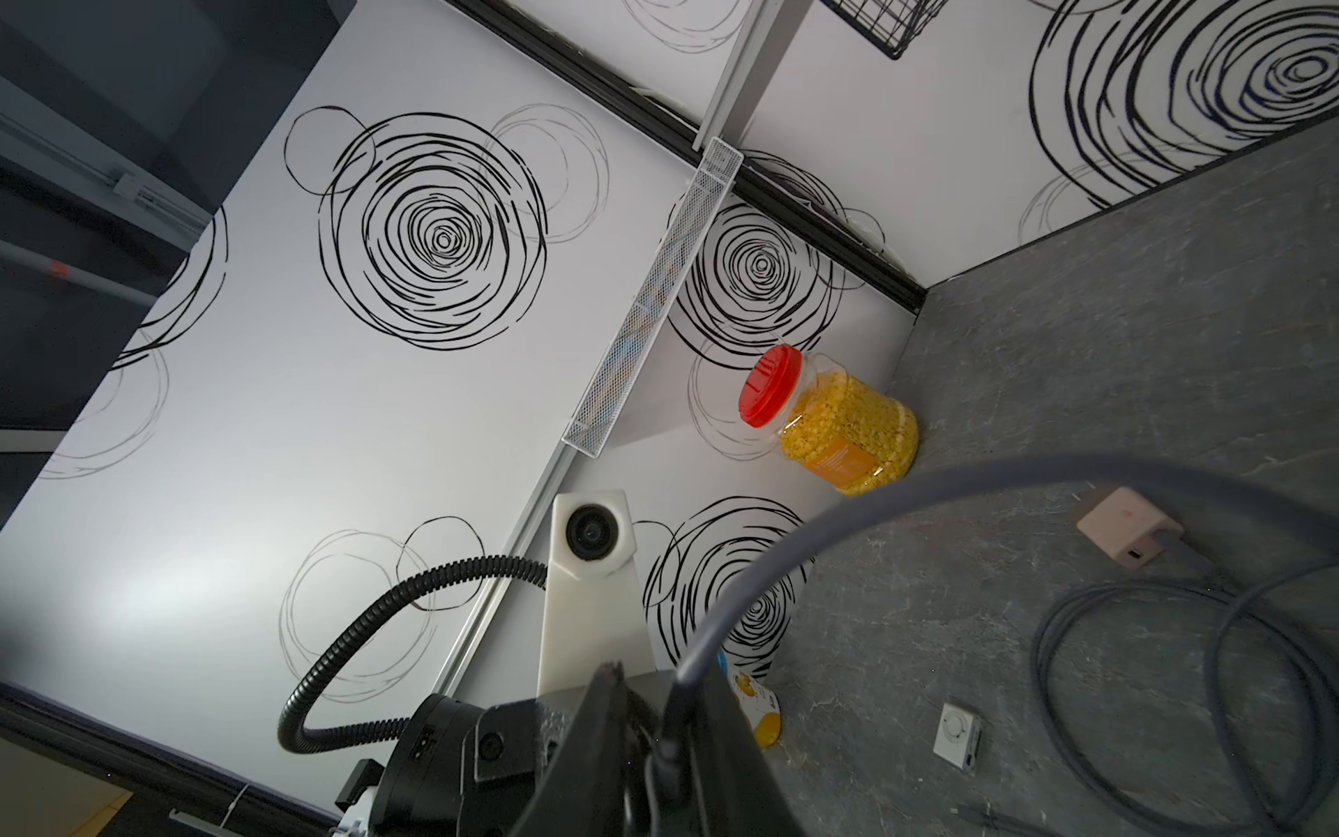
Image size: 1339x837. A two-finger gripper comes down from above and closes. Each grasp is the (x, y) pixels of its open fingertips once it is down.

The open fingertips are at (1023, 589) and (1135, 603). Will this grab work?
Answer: No

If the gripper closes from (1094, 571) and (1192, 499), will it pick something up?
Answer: Yes

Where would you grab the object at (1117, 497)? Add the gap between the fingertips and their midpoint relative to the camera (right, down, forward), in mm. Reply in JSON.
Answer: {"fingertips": [[1100, 567], [1183, 504]], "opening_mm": 63, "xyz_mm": [339, 78, 327]}

